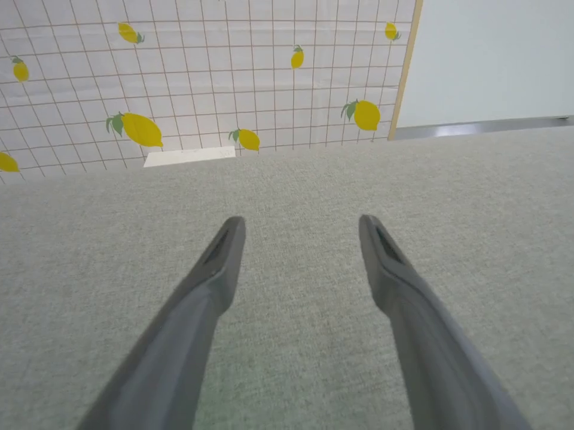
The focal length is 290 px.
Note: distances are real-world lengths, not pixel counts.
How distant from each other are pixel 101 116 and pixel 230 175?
59.2 centimetres

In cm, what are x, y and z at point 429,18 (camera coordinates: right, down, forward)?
(42.3, -58.9, 83.3)

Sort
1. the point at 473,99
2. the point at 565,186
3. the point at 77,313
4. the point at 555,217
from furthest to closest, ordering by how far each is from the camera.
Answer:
the point at 473,99 > the point at 565,186 > the point at 555,217 > the point at 77,313

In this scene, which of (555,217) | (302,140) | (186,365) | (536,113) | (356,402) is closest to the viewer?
(186,365)

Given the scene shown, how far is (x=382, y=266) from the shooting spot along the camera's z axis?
3.50 inches

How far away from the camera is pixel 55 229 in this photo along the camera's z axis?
0.190 metres

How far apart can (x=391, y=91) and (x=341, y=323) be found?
78.4 cm

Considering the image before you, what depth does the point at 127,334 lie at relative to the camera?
13.0cm

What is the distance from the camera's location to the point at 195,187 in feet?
0.758

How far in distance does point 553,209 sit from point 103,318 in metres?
0.284

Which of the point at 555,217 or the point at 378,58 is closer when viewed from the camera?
the point at 555,217

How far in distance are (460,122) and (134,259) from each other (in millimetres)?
1253

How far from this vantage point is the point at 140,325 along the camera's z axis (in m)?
0.133

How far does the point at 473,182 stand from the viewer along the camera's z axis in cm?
22.9

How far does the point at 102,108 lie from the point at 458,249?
756 mm

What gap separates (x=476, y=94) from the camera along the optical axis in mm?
1029

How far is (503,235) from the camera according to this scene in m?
0.177

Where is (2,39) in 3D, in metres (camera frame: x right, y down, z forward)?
(-0.556, -0.341, 0.528)

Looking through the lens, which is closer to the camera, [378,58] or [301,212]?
[301,212]

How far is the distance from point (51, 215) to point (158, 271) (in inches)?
4.44

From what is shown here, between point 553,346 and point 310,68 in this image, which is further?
point 310,68

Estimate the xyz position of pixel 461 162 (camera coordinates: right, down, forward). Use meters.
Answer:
(0.158, -0.048, 0.260)

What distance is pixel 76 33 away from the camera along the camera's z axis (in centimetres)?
55.3
